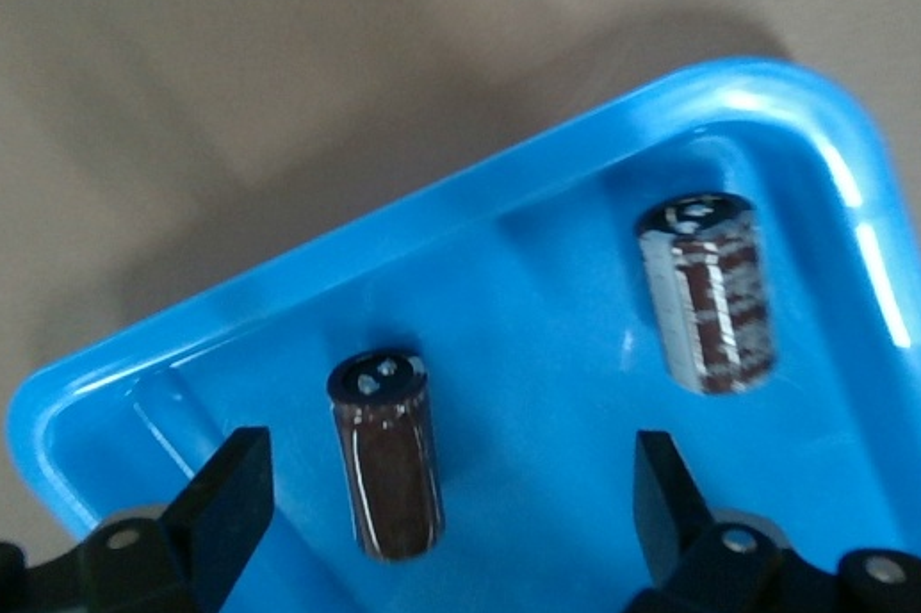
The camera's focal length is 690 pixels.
| in-plane offset from the gripper's centerline to the dark cylindrical capacitor seen at x=380, y=408 | Left: 0.9 in, then up: 0.2 in |
| fingertips to the dark cylindrical capacitor seen at x=380, y=408 along approach axis | 1.1 in |
